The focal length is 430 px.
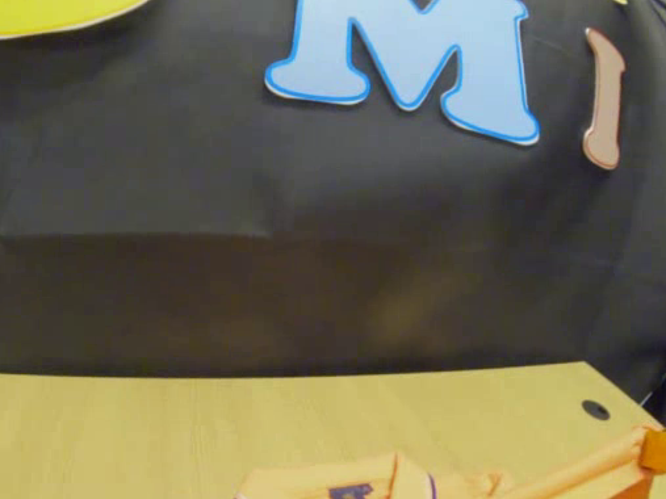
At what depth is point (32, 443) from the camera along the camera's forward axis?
27.9 centimetres

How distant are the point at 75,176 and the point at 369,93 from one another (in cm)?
32.7

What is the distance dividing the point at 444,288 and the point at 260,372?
271 millimetres

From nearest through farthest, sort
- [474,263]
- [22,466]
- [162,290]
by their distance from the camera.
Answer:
[22,466]
[162,290]
[474,263]

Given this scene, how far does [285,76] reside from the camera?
40.3 cm

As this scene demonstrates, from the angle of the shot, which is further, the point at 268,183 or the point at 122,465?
the point at 268,183

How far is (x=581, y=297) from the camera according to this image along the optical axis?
2.128 feet

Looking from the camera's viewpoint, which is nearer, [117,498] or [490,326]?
[117,498]

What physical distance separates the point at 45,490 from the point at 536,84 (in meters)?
0.766

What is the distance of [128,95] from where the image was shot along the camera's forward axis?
362 millimetres

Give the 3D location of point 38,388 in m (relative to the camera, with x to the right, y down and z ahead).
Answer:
(-0.330, 0.168, 0.364)

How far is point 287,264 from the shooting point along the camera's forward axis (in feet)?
1.528

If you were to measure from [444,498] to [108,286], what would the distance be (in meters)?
0.429

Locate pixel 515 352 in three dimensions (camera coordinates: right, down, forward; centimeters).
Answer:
(31.1, 17.1, 63.4)

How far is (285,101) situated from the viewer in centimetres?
41.5

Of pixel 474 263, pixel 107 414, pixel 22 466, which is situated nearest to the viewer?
pixel 22 466

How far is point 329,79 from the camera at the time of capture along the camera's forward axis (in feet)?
1.370

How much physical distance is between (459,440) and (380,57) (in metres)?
0.493

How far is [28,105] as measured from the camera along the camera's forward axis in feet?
1.072

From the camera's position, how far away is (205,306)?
1.477 ft

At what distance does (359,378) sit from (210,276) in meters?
0.245

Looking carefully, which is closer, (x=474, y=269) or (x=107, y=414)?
(x=107, y=414)

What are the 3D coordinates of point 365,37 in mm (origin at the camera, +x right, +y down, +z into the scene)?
(53, -272, 418)
